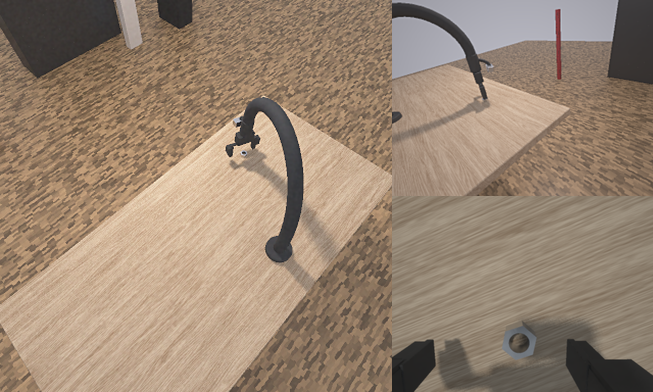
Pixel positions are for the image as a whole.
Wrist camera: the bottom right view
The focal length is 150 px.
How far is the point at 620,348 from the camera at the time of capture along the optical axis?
141 mm

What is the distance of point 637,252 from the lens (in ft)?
0.43

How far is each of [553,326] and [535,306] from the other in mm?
24

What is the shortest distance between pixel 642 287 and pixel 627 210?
0.07 m

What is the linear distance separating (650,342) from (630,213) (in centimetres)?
11.3

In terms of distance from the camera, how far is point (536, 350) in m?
0.14

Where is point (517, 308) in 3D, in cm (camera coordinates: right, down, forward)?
(-0.4, 1.3, 13.2)

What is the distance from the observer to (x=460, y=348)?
0.13 metres

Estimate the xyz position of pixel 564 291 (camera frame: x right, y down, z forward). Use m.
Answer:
(0.035, -0.002, 0.132)

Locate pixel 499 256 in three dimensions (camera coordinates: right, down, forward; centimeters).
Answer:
(-2.0, -3.2, 12.5)

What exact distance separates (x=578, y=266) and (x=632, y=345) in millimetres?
87

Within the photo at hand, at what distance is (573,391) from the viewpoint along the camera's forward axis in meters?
0.14

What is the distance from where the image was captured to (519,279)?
12.9 centimetres

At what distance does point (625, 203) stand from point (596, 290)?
72 millimetres

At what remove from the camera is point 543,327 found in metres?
0.14

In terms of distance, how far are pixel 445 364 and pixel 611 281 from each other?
16.4 centimetres

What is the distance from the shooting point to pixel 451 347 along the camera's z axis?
0.436ft

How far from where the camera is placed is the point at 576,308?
13.4cm
